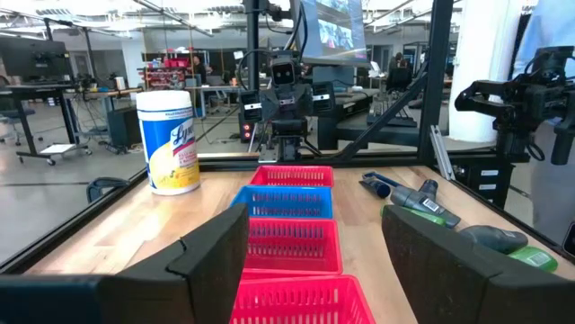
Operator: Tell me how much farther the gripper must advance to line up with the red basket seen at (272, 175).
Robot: About 38.4 centimeters.
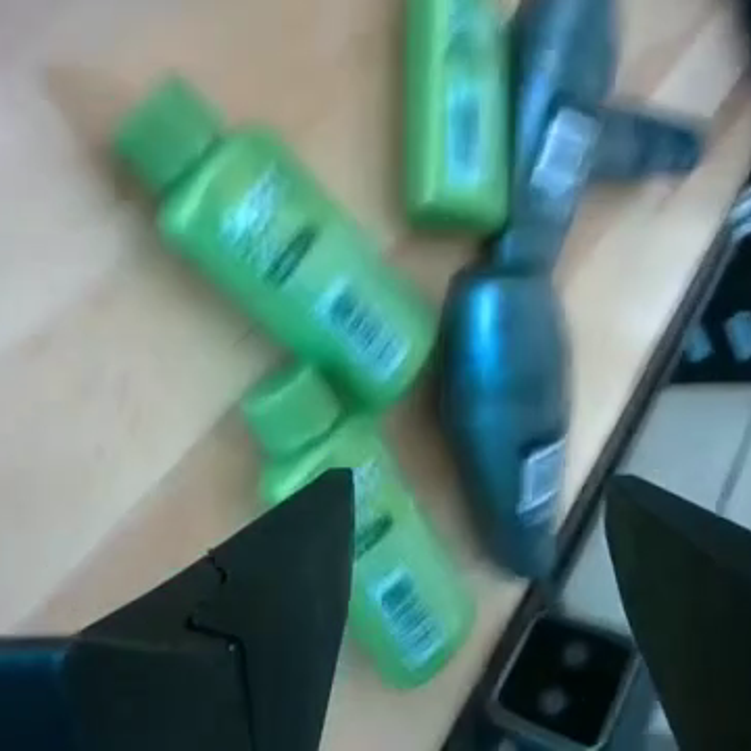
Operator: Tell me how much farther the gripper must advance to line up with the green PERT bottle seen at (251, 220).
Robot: About 7.2 centimeters.
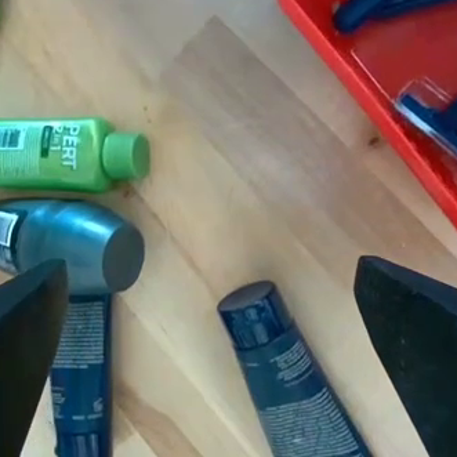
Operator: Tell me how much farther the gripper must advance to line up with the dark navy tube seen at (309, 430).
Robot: About 5.4 centimeters.
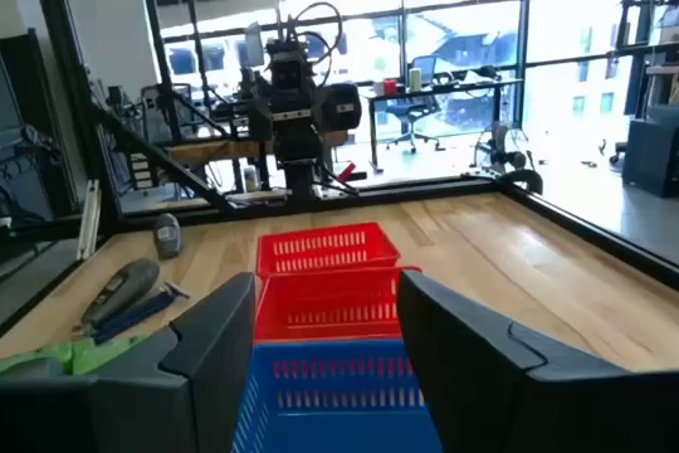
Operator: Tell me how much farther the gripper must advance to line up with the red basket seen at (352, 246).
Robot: About 38.7 centimeters.
